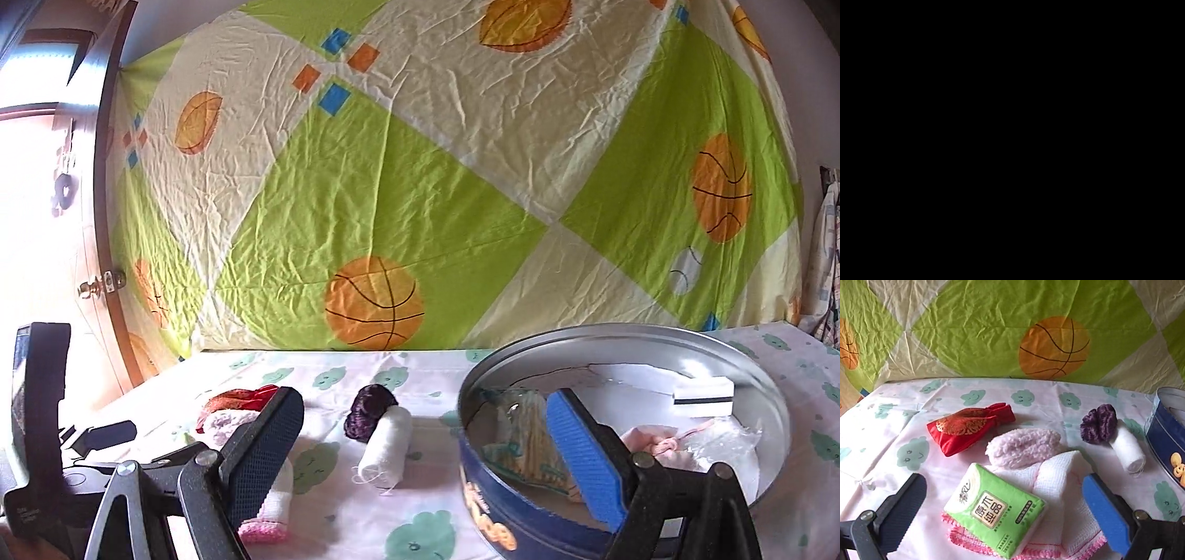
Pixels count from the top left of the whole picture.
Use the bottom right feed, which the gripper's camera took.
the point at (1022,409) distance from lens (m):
0.32
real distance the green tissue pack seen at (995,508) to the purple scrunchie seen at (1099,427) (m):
0.17
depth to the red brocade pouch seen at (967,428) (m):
0.22
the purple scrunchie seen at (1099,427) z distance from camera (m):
0.23
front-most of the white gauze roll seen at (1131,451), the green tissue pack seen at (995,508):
green tissue pack
